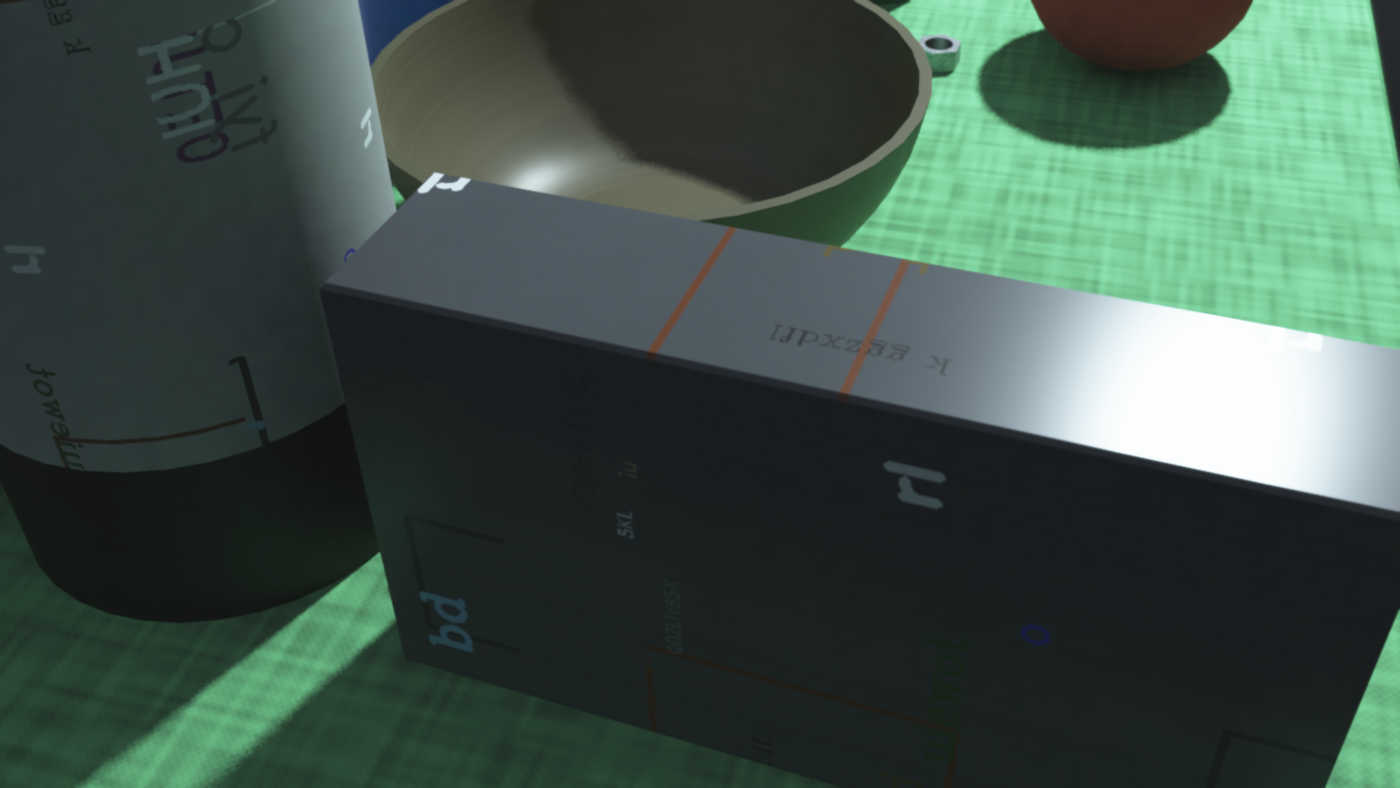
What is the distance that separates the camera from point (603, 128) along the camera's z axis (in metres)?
0.41

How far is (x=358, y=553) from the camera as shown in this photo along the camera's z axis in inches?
11.48

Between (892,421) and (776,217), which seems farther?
(776,217)

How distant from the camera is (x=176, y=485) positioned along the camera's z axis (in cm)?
26.1

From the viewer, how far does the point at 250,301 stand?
24.5 cm

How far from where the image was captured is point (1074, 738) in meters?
0.22

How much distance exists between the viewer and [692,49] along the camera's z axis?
1.342 ft

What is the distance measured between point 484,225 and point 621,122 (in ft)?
0.61

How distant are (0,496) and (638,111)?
0.20 metres

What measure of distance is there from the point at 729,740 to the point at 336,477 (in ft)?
0.30

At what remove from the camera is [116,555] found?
0.27 meters

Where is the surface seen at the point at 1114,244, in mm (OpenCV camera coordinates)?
(109, -39, 378)

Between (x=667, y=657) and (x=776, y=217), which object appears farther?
(x=776, y=217)

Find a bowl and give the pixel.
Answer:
[663,106]

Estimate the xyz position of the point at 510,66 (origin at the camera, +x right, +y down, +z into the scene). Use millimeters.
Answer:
(-52, -90, 398)

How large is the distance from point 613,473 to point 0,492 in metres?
0.17

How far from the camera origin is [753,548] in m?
0.22

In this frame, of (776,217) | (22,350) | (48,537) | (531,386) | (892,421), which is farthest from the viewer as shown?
(776,217)
